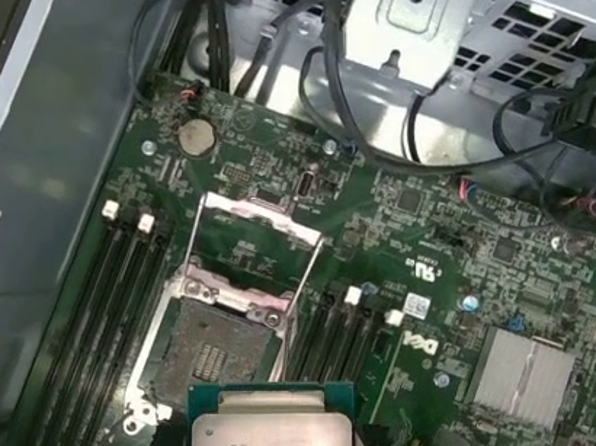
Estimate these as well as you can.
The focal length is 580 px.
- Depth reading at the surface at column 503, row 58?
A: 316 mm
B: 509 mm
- A: 316 mm
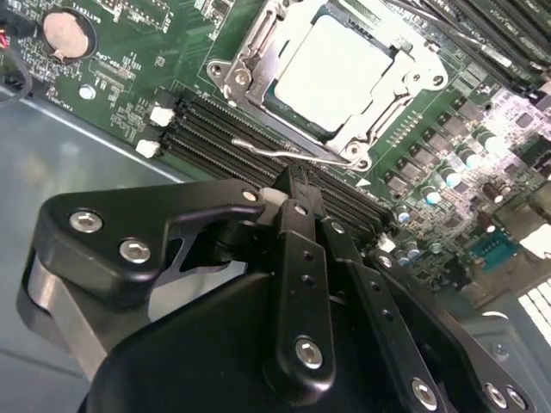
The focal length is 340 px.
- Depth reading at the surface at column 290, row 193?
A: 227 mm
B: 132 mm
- B: 132 mm
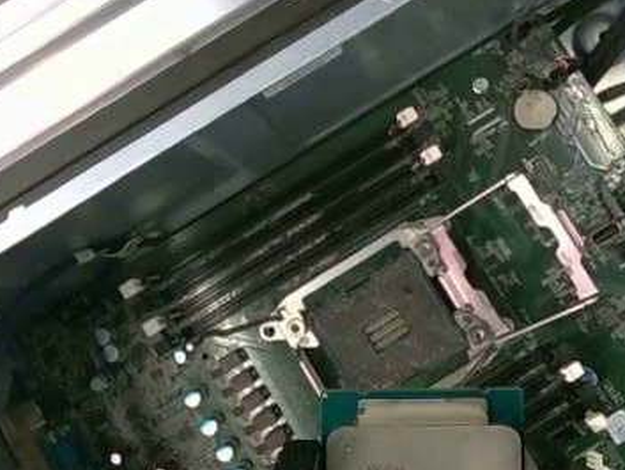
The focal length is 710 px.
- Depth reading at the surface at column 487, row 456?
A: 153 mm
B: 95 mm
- A: 153 mm
